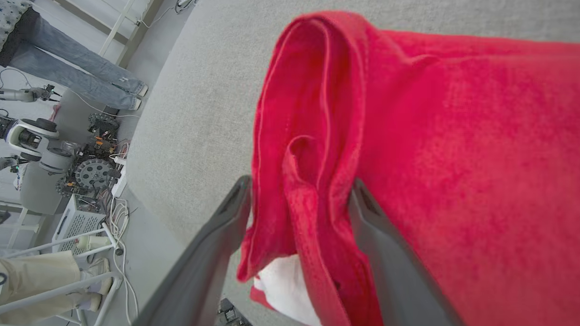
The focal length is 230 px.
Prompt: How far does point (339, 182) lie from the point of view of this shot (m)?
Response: 0.096 metres.

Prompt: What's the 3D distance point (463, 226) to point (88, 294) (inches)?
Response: I get 77.0 inches.

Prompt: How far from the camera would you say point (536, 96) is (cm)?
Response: Depth: 8.4 centimetres.

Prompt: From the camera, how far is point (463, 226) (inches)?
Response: About 3.6 inches from the camera.

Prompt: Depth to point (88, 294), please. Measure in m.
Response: Looks like 1.346 metres.

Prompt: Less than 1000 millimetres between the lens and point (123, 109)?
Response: No

